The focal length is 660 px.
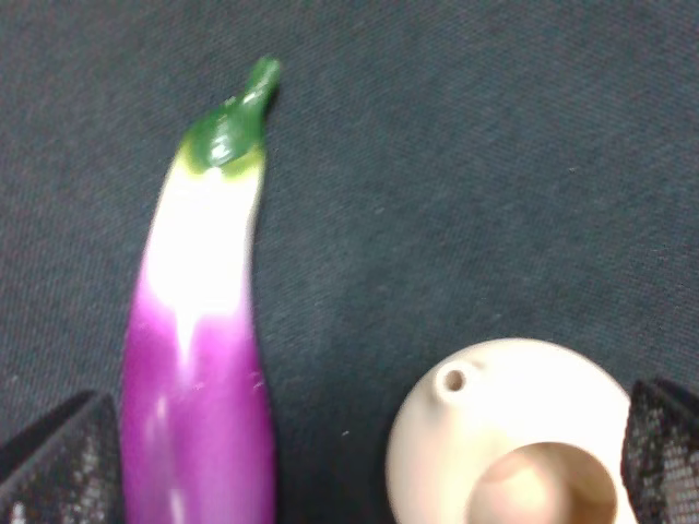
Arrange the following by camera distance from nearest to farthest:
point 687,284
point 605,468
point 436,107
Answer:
1. point 605,468
2. point 436,107
3. point 687,284

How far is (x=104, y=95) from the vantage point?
0.214 meters

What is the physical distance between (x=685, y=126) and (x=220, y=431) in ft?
0.617

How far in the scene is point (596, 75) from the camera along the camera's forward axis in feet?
0.740

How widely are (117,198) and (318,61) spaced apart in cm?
8.2

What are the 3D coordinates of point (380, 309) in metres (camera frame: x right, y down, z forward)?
(0.013, 0.016, 0.243)

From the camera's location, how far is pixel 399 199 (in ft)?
0.753

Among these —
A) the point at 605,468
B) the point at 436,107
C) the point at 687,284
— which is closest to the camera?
the point at 605,468

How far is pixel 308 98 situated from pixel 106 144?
0.223ft

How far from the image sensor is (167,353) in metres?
0.198

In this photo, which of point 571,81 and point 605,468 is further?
point 571,81

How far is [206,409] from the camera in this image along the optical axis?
0.199 meters

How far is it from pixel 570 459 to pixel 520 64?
13.0 cm

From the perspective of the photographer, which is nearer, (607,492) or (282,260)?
(607,492)

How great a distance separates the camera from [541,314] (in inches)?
9.67

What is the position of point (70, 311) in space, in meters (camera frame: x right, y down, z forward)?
(-0.098, 0.016, 0.235)

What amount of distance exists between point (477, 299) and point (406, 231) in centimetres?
3.7

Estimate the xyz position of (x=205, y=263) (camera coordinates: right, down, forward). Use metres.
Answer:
(-0.043, -0.001, 0.203)

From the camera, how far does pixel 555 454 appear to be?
0.217 m

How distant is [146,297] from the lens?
0.204 m

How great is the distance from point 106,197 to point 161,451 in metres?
0.087

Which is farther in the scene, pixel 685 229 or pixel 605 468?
pixel 685 229

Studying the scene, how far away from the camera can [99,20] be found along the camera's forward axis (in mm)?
208
